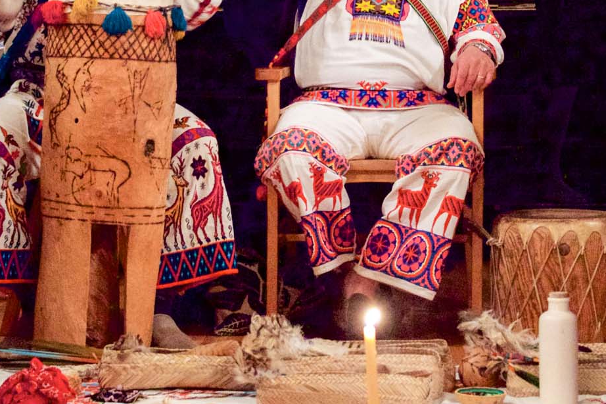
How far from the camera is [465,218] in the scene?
14.2ft

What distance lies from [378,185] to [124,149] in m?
1.73

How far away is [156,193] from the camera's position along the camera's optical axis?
12.8 ft

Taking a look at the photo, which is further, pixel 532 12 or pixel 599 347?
pixel 532 12

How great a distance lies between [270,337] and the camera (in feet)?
11.1

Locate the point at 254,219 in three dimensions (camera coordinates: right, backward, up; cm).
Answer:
(-18, -489, -6)

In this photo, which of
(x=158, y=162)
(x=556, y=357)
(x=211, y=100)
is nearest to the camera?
(x=556, y=357)

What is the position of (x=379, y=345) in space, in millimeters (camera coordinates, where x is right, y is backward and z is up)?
(201, -3504, -376)

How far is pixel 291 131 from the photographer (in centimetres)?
420

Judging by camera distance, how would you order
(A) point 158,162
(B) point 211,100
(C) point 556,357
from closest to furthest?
1. (C) point 556,357
2. (A) point 158,162
3. (B) point 211,100

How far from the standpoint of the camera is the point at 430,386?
3220mm

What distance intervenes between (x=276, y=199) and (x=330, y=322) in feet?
1.69

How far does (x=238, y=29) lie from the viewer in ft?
16.1

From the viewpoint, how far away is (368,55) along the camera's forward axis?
4440 millimetres

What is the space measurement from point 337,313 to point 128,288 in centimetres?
70

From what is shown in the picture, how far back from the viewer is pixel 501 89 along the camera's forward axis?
546 cm

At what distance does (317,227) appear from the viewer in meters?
4.12

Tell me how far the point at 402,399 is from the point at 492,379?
1.27 feet

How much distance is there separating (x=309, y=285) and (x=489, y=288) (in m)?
0.84

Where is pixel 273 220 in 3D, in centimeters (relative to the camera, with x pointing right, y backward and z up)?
(-9, -428, -6)

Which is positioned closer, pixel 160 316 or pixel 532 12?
pixel 160 316

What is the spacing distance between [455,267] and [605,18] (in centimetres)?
122
